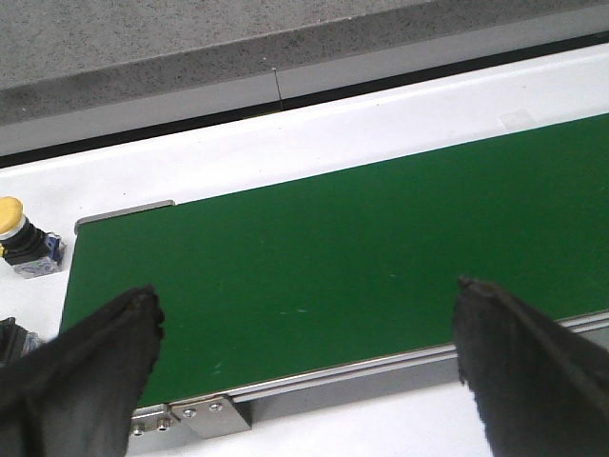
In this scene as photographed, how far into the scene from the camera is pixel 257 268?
1.041 ft

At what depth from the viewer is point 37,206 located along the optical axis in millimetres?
475

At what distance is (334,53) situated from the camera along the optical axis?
47.3 cm

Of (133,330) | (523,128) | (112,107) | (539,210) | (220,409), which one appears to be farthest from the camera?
(112,107)

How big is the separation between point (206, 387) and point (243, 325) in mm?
41

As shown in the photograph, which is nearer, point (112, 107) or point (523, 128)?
point (523, 128)

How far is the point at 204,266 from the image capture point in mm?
325

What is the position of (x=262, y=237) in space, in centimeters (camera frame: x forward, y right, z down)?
(33.3, -3.1, 2.1)

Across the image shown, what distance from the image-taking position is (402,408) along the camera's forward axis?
1.028ft

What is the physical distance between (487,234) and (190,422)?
0.22 meters

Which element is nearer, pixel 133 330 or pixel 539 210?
pixel 133 330

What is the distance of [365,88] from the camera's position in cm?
52.3

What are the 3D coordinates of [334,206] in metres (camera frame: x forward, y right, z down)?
(0.341, 0.021, -0.001)

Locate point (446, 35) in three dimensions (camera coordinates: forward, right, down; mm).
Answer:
(479, 144, -175)

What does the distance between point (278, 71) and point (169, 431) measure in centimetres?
34.0

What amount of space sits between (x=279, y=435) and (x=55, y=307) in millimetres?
222

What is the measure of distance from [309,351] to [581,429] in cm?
21.8

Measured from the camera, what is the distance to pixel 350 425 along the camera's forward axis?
311 mm

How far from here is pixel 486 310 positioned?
3.55 inches

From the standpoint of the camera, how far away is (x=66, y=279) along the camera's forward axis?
414 millimetres

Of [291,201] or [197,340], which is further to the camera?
[291,201]

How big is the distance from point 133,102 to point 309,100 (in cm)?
18.6

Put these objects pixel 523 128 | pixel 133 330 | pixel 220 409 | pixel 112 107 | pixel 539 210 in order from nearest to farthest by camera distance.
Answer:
1. pixel 133 330
2. pixel 220 409
3. pixel 539 210
4. pixel 523 128
5. pixel 112 107
